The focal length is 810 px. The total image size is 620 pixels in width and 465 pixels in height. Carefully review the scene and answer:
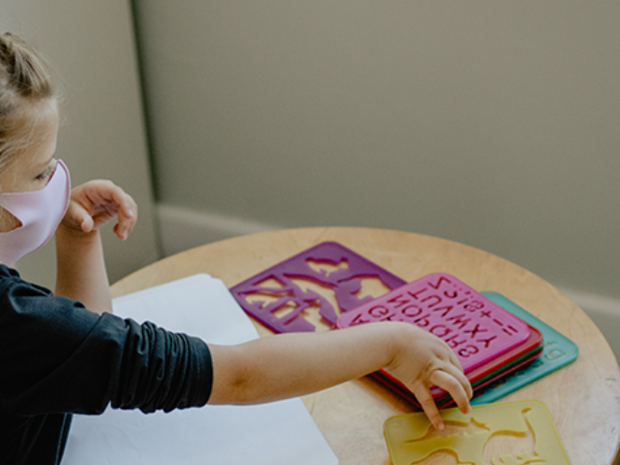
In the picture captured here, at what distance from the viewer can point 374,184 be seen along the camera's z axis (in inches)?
68.0

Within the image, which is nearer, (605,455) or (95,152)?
(605,455)

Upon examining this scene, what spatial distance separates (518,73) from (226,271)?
0.71 meters

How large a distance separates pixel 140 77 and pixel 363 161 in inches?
21.0

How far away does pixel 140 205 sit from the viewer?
1.89 metres

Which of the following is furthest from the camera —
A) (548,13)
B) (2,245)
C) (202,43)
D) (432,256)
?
(202,43)

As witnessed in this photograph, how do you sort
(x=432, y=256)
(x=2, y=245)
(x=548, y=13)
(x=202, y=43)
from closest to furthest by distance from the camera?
(x=2, y=245) → (x=432, y=256) → (x=548, y=13) → (x=202, y=43)

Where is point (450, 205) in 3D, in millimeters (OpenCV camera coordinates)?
(285, -54, 1689)

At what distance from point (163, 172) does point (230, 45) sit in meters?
0.40

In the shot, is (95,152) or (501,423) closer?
(501,423)

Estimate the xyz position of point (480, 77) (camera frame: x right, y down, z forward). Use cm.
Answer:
(31, -28, 151)

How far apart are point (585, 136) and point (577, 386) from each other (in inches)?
28.6

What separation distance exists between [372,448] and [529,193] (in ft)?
2.99

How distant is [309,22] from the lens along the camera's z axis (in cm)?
157

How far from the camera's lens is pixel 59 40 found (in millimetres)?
1474

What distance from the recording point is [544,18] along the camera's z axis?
1425 millimetres

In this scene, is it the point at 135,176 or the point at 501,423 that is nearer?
the point at 501,423

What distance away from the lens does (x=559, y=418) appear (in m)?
0.86

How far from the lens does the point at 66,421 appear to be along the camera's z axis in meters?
0.84

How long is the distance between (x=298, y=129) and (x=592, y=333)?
34.5 inches

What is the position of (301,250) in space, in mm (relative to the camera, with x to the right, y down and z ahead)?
(-12, 25, 1132)

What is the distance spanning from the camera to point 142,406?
71 cm

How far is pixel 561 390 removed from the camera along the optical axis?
898mm
